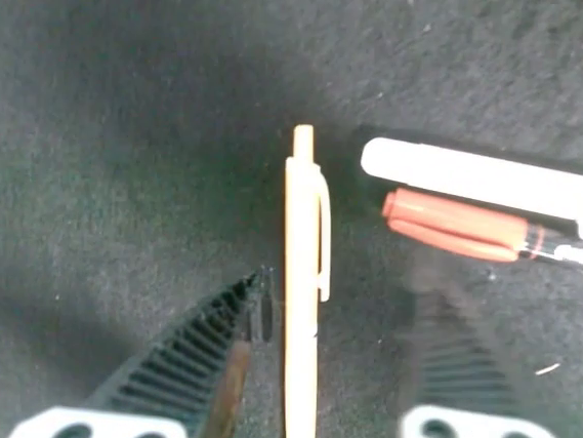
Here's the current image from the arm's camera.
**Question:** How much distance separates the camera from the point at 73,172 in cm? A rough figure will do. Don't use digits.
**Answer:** eighteen centimetres

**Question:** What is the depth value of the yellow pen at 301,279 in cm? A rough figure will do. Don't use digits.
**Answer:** fifteen centimetres

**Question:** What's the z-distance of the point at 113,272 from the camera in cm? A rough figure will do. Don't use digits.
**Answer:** nineteen centimetres

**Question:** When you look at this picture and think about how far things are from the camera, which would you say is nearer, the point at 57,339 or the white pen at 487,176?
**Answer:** the white pen at 487,176

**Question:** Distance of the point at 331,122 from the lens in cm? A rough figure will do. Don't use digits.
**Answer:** fifteen centimetres

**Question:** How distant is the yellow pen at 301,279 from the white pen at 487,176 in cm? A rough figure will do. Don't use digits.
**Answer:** seven centimetres

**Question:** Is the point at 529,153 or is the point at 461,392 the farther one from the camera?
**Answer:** the point at 529,153

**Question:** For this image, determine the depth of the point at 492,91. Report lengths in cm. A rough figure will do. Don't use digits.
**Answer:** fourteen centimetres

